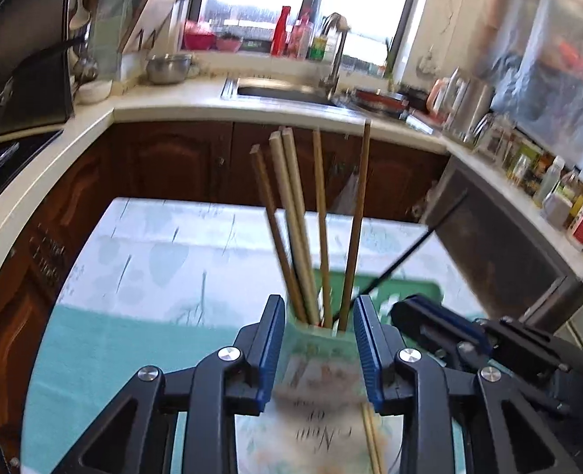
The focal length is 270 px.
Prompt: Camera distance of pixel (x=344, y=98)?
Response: 100.5 centimeters

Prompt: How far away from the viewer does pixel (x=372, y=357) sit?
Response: 8.0 centimeters

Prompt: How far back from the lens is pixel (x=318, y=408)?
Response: 24.2 centimeters

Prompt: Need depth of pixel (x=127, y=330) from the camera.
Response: 26.5 centimeters

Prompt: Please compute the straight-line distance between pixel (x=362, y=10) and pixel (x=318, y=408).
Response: 150.5 centimeters

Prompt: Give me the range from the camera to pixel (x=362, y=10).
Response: 96.5 centimeters

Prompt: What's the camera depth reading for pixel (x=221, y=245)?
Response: 40.0 centimeters

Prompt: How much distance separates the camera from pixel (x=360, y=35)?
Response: 105.2 centimeters

